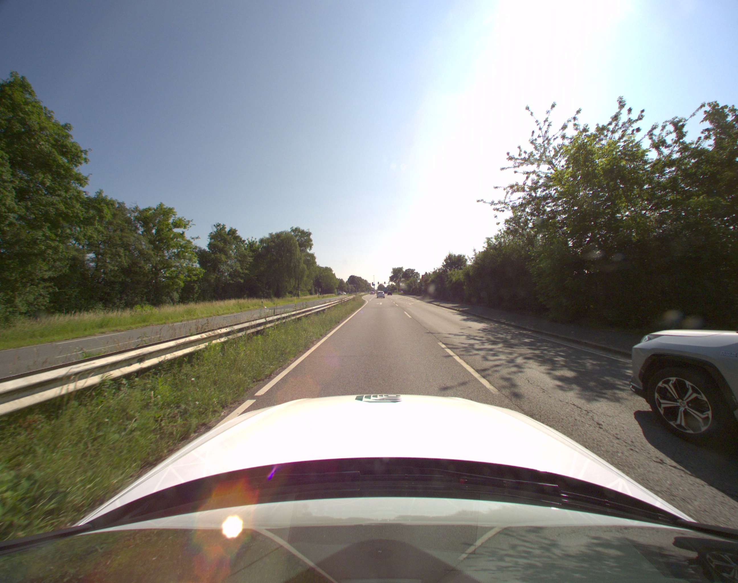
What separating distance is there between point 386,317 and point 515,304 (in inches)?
321

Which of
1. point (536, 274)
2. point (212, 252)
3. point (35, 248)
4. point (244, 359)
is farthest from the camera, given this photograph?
point (212, 252)

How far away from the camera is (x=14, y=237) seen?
1204cm

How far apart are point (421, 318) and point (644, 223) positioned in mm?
9625

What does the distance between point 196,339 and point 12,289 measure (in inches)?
664

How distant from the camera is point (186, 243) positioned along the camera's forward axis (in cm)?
3173

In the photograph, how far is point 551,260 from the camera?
1114cm

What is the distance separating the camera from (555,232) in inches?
517

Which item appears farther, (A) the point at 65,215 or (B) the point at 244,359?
(A) the point at 65,215

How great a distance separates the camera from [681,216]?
8892mm

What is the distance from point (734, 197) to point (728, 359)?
11.4 meters

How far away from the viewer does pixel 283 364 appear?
5702 millimetres

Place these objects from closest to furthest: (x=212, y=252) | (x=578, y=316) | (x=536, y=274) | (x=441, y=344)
(x=441, y=344), (x=578, y=316), (x=536, y=274), (x=212, y=252)

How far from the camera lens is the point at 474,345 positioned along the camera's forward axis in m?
7.79

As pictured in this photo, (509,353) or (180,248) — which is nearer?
(509,353)

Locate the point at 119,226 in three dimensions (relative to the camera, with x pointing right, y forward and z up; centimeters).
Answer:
(-2427, 2628, 592)

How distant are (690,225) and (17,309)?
1039 inches

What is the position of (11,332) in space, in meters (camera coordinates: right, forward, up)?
(-17.81, 13.57, -2.06)

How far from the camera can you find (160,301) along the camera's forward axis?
32.5 metres

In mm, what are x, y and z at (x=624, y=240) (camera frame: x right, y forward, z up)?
(8259, 9105, 1595)

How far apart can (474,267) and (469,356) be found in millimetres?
16996

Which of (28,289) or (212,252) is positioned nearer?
(28,289)

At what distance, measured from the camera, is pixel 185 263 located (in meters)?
34.8
